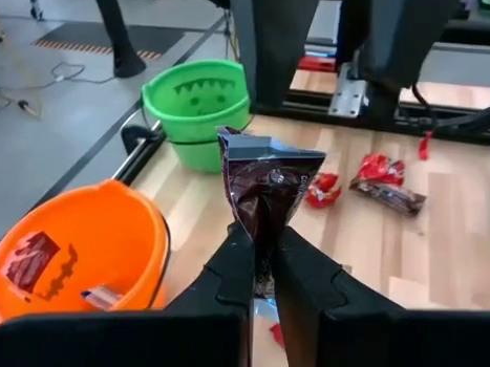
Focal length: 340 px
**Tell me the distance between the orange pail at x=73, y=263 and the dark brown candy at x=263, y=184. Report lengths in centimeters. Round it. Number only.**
38

